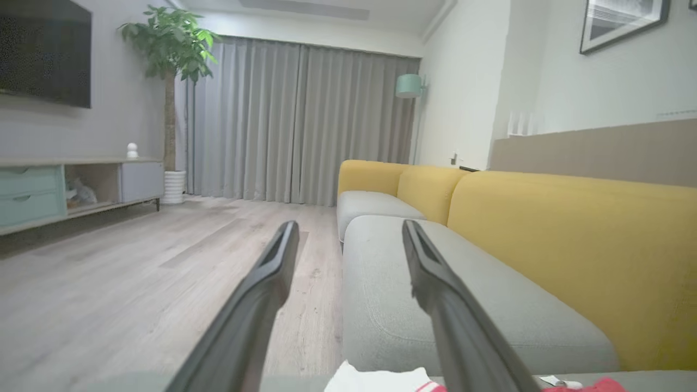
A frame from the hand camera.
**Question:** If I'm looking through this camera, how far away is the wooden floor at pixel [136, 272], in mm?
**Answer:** roughly 1295 mm

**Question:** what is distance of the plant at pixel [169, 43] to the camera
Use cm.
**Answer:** roughly 239.1 cm

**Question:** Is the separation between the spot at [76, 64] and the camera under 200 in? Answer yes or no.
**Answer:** yes

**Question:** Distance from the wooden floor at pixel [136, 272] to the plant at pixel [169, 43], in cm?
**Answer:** roughly 222.7 cm

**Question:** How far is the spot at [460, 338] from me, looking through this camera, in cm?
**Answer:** roughly 6.3 cm

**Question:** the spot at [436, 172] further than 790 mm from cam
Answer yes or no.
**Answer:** yes

